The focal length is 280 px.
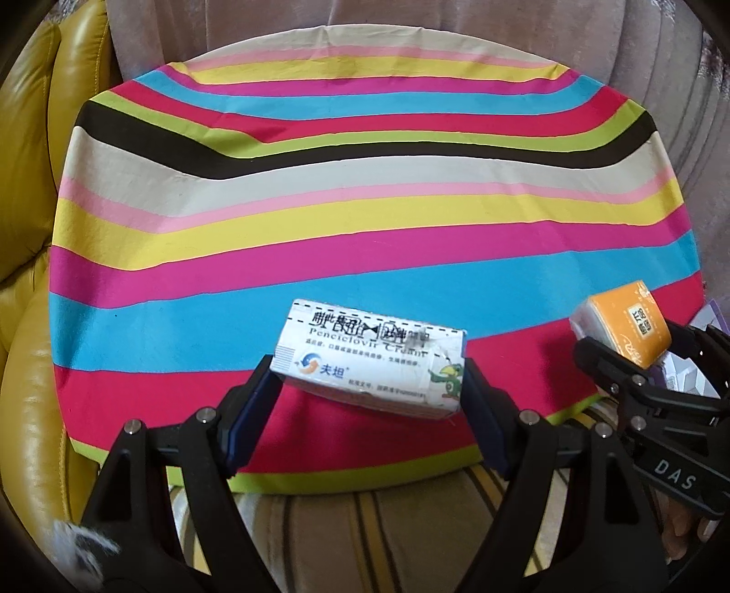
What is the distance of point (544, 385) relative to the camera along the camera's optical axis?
0.148m

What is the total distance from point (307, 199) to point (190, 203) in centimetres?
13.7

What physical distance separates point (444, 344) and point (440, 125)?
39.2cm

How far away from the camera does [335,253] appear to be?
21.2 centimetres

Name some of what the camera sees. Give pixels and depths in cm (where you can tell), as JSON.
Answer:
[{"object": "striped tabletop", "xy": [365, 219], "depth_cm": 23.6}, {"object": "white cream box", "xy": [369, 360], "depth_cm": 9.9}, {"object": "tissue pack", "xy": [625, 324]}, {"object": "yellow leather sofa", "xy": [27, 227]}]

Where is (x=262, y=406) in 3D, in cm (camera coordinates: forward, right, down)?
(8.9, -3.8, 4.3)

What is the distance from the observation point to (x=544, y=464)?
1.97 inches

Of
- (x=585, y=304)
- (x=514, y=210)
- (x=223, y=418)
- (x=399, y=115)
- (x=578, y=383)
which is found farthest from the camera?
(x=399, y=115)

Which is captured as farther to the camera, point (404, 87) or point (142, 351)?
point (404, 87)

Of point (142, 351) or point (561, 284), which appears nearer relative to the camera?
point (142, 351)

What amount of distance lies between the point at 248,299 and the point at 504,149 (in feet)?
1.259

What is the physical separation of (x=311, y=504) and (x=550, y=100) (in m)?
0.688

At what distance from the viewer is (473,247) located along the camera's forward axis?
218 mm

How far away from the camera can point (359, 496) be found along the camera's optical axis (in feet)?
0.368

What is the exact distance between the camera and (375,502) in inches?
4.20

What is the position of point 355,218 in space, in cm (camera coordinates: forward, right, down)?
(23.7, -1.1, -5.9)

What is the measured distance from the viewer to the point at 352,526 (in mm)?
92

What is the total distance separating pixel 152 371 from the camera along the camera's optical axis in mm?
149
